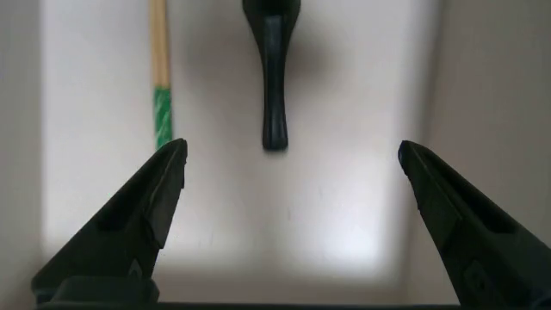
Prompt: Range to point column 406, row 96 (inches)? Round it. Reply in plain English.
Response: About 10 in.

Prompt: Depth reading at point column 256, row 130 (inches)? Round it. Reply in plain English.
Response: Approximately 10 in.

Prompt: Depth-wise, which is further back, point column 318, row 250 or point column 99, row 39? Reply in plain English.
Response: My answer is point column 318, row 250.

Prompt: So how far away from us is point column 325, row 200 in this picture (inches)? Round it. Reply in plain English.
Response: Somewhere near 11 in.

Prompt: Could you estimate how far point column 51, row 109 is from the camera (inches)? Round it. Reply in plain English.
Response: The depth is 9 in.

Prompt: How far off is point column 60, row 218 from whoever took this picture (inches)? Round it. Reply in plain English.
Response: Point column 60, row 218 sits about 10 in away.

